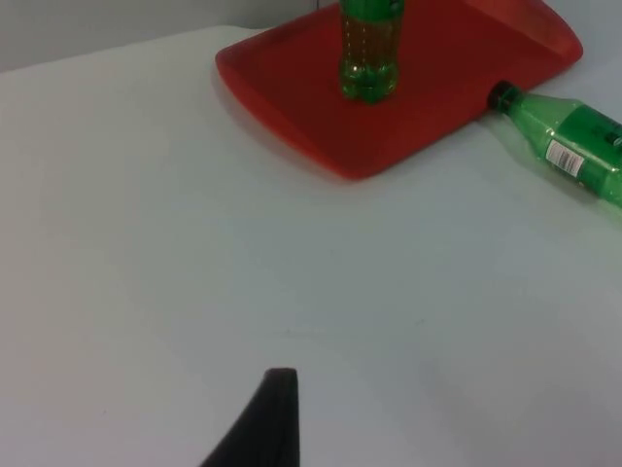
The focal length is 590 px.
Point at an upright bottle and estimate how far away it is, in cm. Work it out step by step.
Location: (368, 58)
Endpoints: (342, 52), (397, 52)
Size in pixels = 397 - 342 = 55 px
Physical size ≈ 5.5 cm
Distance from the camera = focal length · physical size / size in pixels = 590 · 5.5 / 55 = 59.0 cm
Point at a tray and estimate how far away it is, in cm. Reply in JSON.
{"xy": [293, 79], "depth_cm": 66.3}
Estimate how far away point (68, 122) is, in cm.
62.4
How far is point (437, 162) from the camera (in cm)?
58.0
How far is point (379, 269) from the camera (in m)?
0.497
